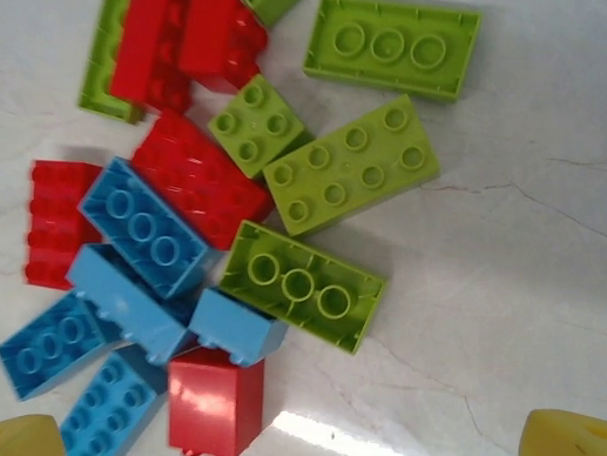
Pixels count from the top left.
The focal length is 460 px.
Q: If you cropped inward from the left edge of this photo, which would be cut off first, the lime green brick at (x=291, y=281) or the blue brick at (x=159, y=243)?
[1] the blue brick [2] the lime green brick
A: [1]
Q: Tapping the lime green brick at (x=291, y=281) on its left side as the camera sees it: will that move the lime green brick at (x=291, y=281) away from the blue brick at (x=159, y=243)?
[1] no [2] yes
A: [2]
